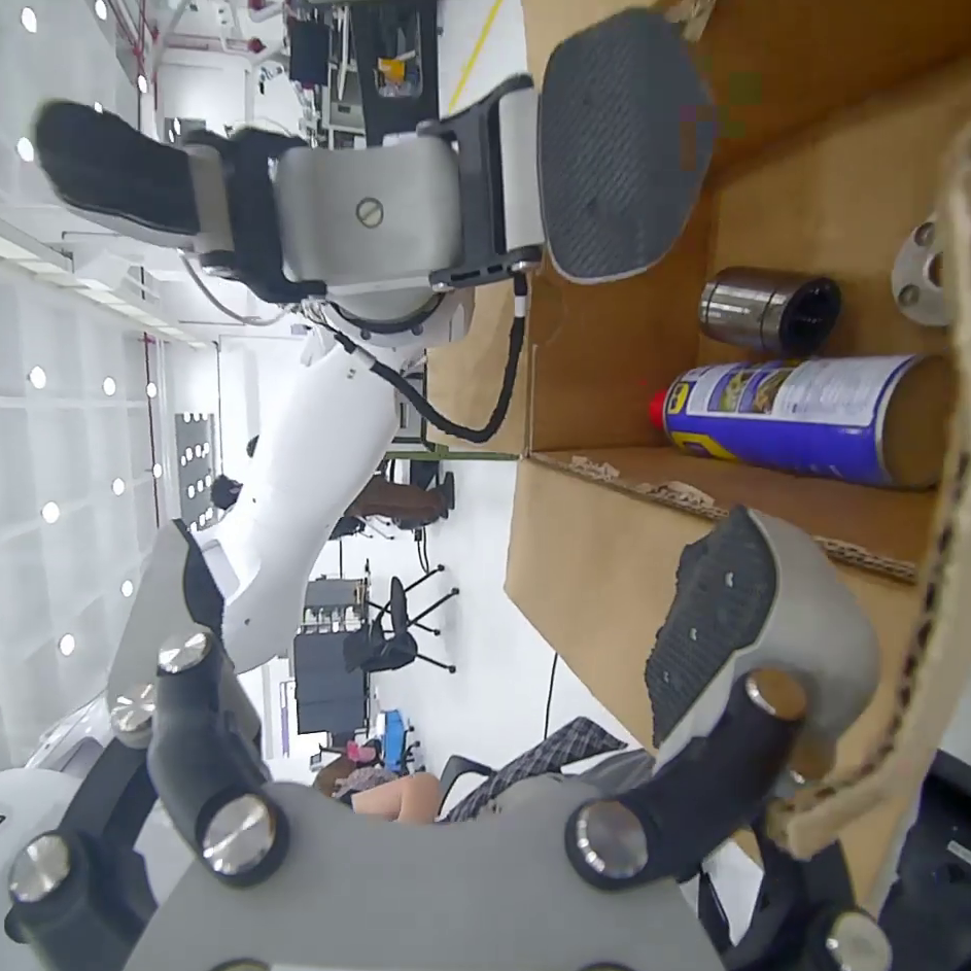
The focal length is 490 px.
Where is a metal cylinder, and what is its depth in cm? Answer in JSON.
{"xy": [765, 311], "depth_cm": 28.6}
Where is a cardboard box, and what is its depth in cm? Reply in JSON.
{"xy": [870, 114], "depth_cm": 25.2}
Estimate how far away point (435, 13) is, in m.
3.54
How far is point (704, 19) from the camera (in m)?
0.20
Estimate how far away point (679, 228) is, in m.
0.12
